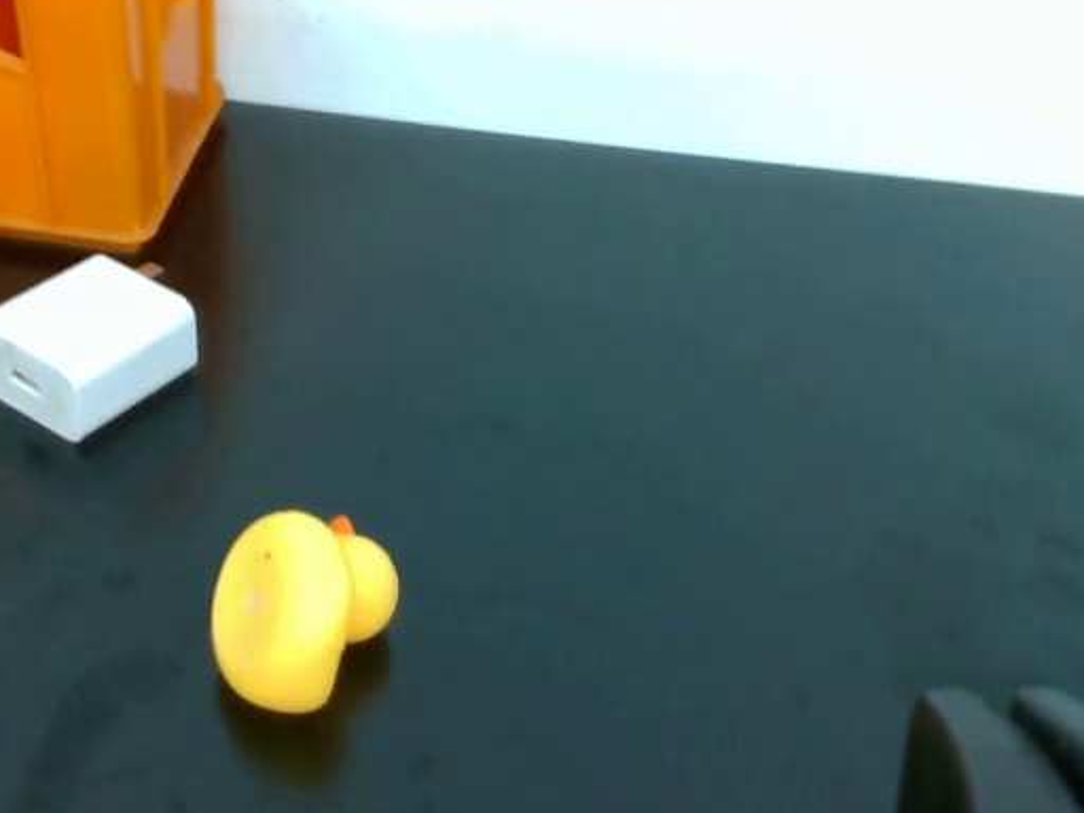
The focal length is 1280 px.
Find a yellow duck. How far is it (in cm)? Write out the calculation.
Position in the image: (303, 608)
Endpoints: (231, 686), (352, 528)
Size in the image = sqrt((352 - 231)^2 + (686 - 528)^2) = 199 px
Physical size: about 5.4 cm
Depth = focal length * physical size / size in the image = 1280 * 5.4 / 199 = 34.7 cm
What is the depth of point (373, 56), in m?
0.599
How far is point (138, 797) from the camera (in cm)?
32.5
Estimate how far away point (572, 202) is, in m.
0.566
